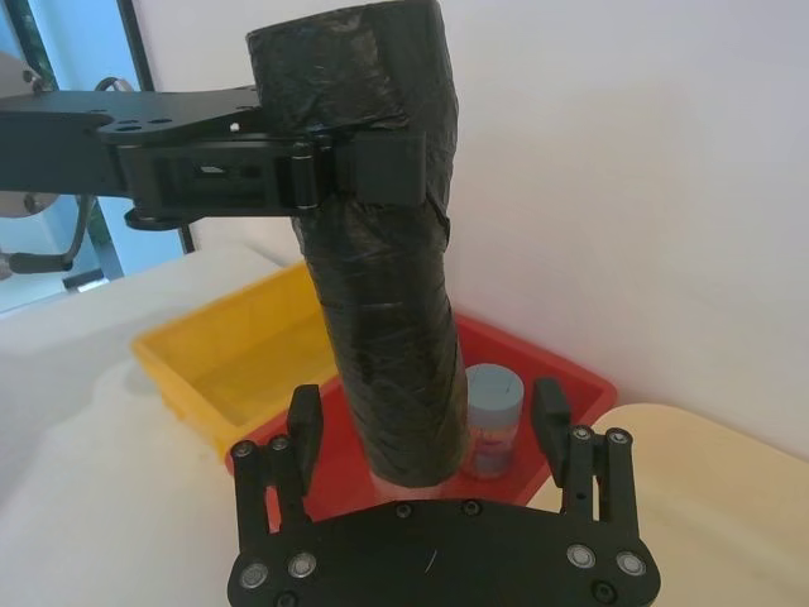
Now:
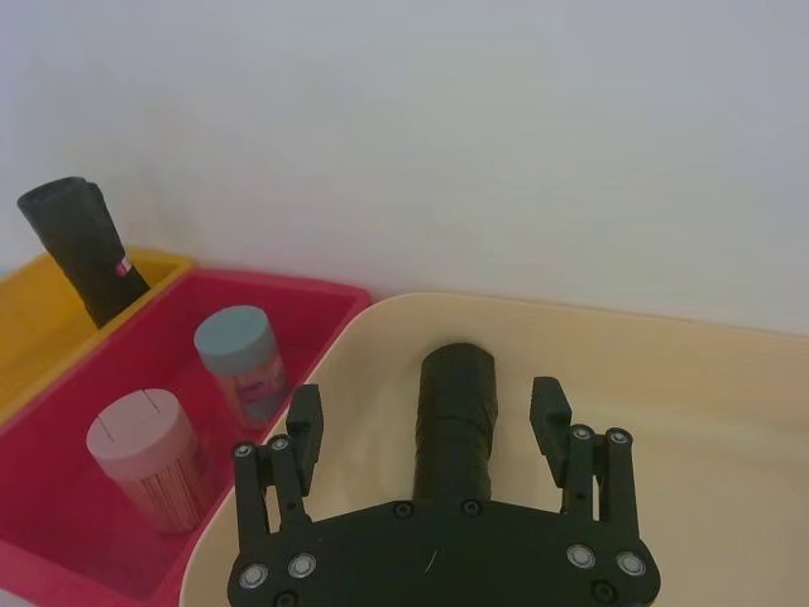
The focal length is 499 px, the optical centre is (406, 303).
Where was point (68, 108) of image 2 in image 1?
hidden
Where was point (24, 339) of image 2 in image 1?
[287, 321]
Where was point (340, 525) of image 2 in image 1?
on the gripper
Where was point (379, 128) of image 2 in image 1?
[695, 251]
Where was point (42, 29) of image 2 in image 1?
hidden
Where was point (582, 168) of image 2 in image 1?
out of view
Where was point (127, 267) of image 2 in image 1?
hidden
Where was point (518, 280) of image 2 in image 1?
[793, 433]
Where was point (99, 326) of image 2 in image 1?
hidden
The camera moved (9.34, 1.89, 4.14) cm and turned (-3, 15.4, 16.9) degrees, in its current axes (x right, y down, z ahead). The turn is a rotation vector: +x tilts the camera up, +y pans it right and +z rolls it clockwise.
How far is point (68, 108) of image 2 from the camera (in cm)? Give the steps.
Same point in image 1: hidden, so can't triangulate
Depth by eye ≈ 40.9 cm
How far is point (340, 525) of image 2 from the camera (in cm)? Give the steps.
Same point in image 1: it moves with the camera, so can't triangulate
Depth by eye ≈ 11.4 cm
